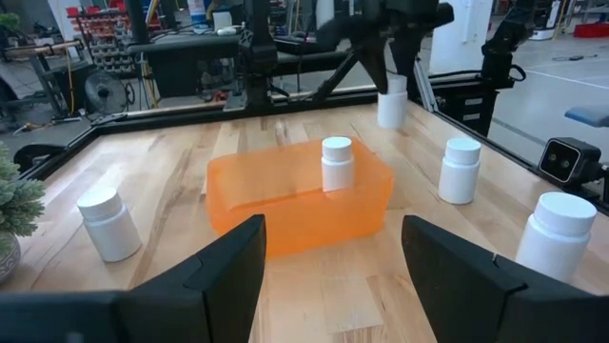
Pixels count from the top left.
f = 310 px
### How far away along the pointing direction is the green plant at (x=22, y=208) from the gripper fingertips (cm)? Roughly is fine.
18 cm

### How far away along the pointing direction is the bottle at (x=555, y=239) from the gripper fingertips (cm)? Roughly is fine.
12 cm

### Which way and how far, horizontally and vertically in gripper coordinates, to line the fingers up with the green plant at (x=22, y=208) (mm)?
297 mm left, 81 mm down

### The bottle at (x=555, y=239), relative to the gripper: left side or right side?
right

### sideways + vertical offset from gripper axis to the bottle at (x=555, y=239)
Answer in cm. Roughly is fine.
19 cm right, 8 cm down

